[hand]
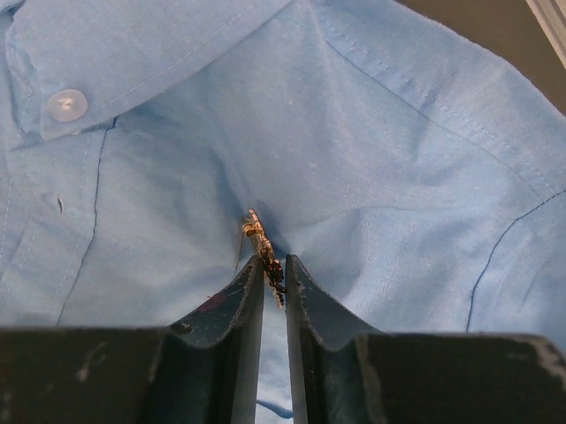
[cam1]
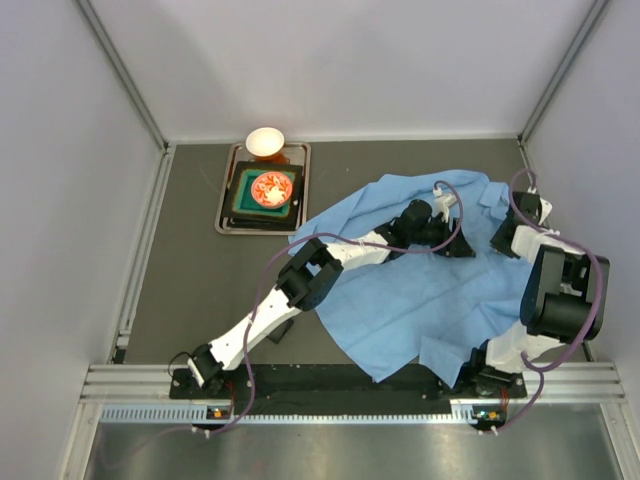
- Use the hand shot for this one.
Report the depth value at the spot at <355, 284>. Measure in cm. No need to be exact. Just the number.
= 14
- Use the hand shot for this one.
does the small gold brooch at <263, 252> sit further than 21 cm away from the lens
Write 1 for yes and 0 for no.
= 0
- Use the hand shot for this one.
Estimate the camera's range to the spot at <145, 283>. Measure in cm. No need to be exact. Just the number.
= 15
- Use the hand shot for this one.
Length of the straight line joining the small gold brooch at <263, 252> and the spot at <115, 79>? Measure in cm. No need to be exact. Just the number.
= 8
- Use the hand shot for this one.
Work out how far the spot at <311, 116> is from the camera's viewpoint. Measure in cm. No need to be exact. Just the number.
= 11
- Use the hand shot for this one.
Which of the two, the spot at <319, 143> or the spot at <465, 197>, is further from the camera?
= spot at <465, 197>
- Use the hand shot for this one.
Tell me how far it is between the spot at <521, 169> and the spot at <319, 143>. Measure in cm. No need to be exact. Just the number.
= 8
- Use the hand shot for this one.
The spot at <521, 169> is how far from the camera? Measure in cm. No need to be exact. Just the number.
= 13
